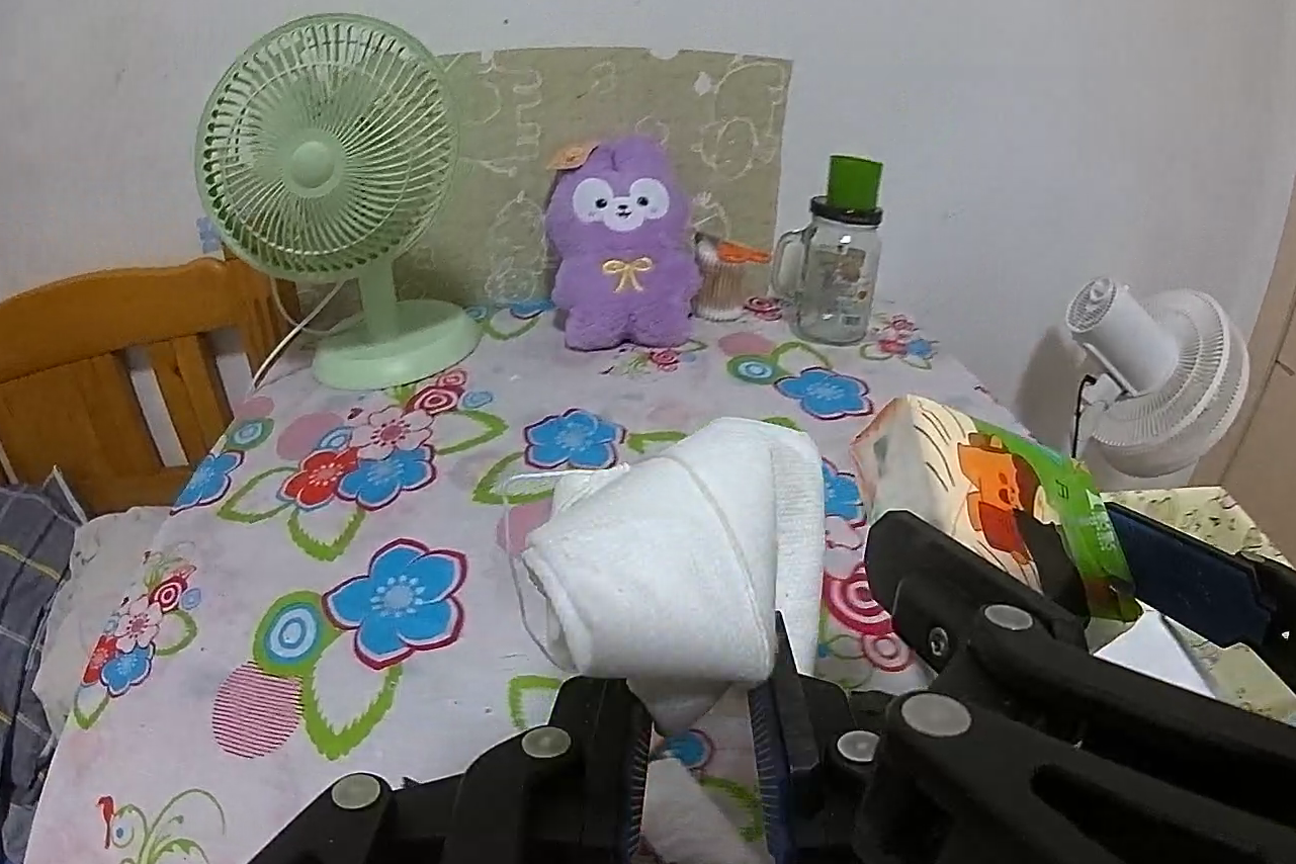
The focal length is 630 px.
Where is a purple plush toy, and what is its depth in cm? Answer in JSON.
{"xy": [618, 216], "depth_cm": 54.2}
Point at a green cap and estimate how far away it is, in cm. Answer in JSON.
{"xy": [854, 179], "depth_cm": 52.6}
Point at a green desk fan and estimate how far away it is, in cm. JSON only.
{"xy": [326, 156], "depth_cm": 34.0}
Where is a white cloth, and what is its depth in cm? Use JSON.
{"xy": [664, 568], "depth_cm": 8.9}
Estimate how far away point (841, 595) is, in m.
0.335
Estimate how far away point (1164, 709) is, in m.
0.053
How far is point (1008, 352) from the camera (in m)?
0.837
